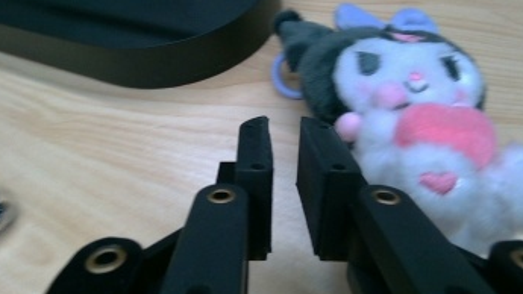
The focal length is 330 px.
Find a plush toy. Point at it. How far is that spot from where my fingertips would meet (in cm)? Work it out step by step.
Where the fingertips would meet: at (281, 158), depth ~ 11.2 cm
Plush toy: at (393, 85), depth ~ 10.8 cm
Forward = object depth - fingertip depth = 10.8 - 11.2 = -0.4 cm
Right of the fingertips ~ 3.7 cm
Down from the fingertips ~ -2.4 cm
Straight-line distance = sqrt(forward**2 + right**2 + down**2) = sqrt((-0.4)**2 + 3.7**2 + (-2.4)**2) = 4.4 cm
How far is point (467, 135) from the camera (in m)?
0.090
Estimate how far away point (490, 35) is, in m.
0.194
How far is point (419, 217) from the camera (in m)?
0.063
